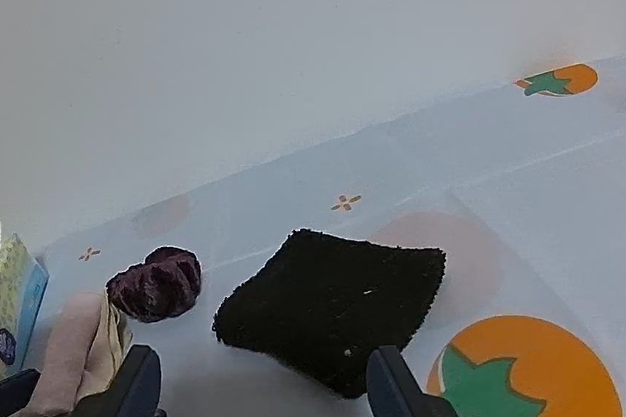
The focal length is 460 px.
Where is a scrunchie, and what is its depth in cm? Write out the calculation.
Pixel: (156, 284)
Endpoints: (121, 312), (199, 262)
Size in the image = sqrt((199 - 121)**2 + (312 - 262)**2) = 93 px
Physical size ~ 5.7 cm
Distance from the camera = focal length * physical size / size in the image = 460 * 5.7 / 93 = 28.2 cm
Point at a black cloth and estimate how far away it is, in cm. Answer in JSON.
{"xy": [329, 309], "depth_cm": 20.3}
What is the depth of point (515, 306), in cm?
18.8
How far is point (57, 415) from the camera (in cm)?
20.7
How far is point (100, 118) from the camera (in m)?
0.351
